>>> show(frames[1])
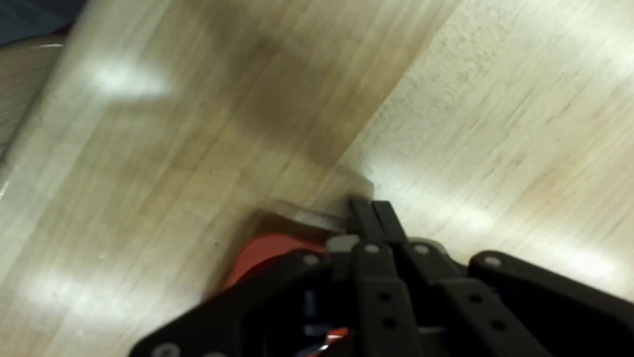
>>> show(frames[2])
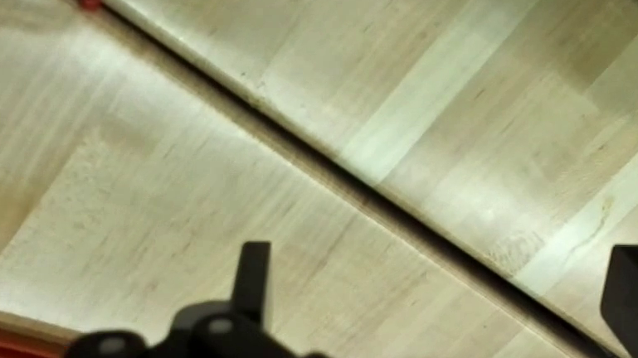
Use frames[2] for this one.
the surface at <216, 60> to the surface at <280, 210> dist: 76mm
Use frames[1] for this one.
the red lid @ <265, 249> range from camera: 167mm
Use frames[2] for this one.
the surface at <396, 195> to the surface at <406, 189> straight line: 6mm
